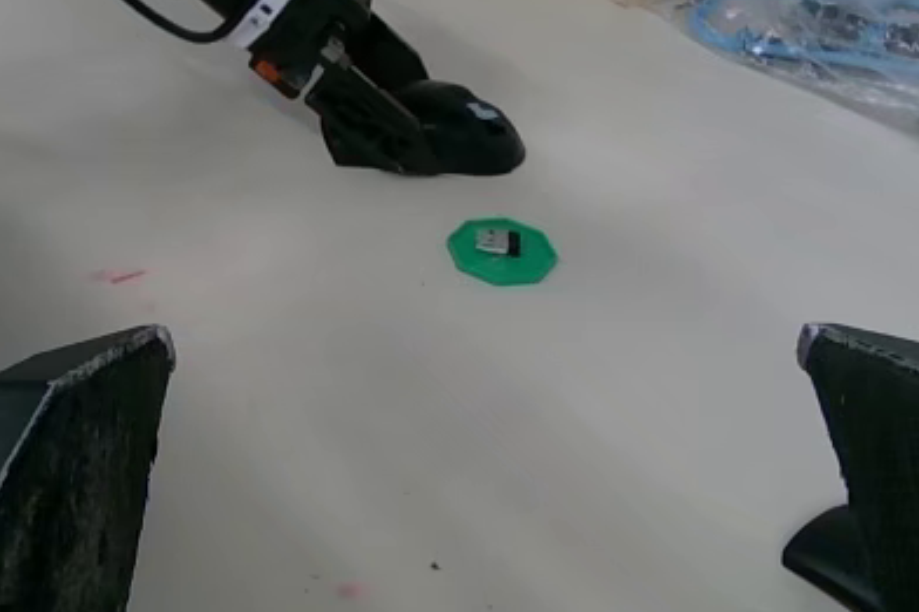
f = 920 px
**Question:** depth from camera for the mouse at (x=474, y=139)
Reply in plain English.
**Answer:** The mouse at (x=474, y=139) is at a depth of 17.8 inches.

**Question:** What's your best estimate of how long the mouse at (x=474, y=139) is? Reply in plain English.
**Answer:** Lengthwise, the mouse at (x=474, y=139) comes in at around 2.2 inches.

